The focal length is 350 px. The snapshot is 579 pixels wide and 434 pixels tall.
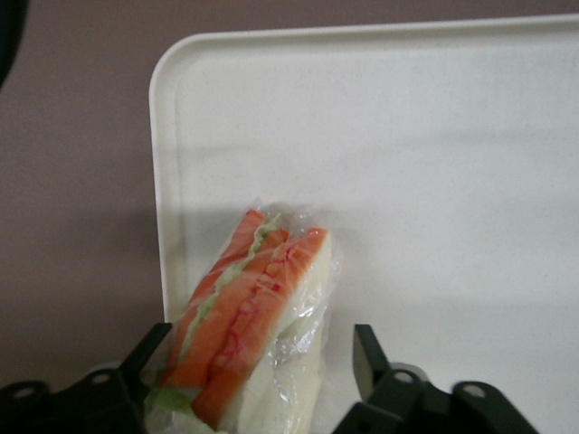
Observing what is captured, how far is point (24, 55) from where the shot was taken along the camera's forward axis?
21.6 cm

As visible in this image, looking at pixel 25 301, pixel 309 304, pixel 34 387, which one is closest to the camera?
pixel 34 387

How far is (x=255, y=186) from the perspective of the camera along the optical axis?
0.211 meters

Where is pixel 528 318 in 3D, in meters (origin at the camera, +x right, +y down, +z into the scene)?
(0.141, 0.058, 0.208)

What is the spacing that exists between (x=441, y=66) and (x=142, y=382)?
0.681ft

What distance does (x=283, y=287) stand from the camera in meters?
0.159

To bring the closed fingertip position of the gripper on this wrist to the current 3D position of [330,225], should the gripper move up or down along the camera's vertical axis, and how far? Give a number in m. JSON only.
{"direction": "up", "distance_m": 0.050}

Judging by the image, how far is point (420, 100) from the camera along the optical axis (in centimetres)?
19.6

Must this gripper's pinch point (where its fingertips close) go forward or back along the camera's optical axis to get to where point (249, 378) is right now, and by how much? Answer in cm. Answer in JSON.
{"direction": "back", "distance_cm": 4.2}

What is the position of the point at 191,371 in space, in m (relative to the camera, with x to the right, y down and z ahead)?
(-0.034, 0.051, 0.119)

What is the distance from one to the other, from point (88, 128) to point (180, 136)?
2.43 inches

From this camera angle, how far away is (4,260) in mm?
237

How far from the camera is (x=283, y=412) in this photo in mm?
145

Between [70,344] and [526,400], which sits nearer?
[526,400]

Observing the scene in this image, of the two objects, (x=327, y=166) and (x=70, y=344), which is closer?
(x=327, y=166)

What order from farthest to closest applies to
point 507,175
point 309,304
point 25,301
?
point 25,301
point 507,175
point 309,304

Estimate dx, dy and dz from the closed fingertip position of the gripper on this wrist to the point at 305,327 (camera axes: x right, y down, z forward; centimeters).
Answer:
(1.9, -0.2, 0.5)

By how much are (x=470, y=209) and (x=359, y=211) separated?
64mm

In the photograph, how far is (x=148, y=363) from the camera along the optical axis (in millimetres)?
125

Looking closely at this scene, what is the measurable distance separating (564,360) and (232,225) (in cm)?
21.6

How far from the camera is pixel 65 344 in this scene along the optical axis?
24.2 cm

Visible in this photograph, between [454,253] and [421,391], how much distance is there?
0.403 ft

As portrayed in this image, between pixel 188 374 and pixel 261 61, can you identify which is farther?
pixel 261 61

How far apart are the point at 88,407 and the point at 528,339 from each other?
23.0 cm

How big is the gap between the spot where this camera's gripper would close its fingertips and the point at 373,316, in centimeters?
8.1

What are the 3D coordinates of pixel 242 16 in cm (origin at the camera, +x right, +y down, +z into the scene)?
(-2.8, -11.8, 20.1)

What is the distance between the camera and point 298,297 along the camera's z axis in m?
0.164
